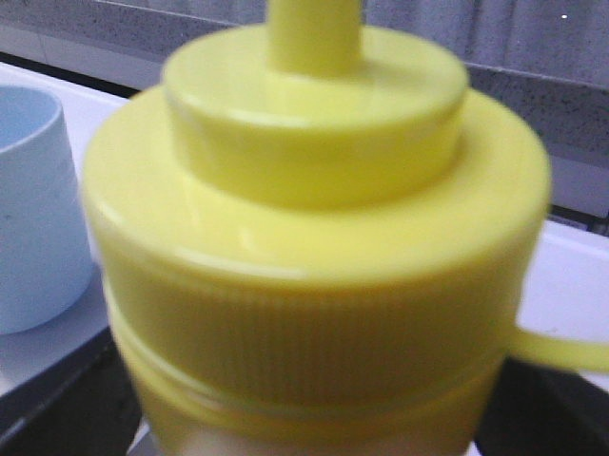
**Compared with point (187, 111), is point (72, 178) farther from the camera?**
Yes

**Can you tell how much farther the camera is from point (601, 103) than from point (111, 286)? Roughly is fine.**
Around 8 inches, I think.

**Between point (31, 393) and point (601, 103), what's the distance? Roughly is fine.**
Looks like 12 inches.

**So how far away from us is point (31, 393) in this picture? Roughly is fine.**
Roughly 3 inches from the viewpoint.

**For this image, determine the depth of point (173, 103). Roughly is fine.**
Depth: 3 inches.

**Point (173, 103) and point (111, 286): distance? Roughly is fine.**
Best guess: 1 inch.

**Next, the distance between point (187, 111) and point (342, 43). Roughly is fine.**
Estimated: 1 inch.

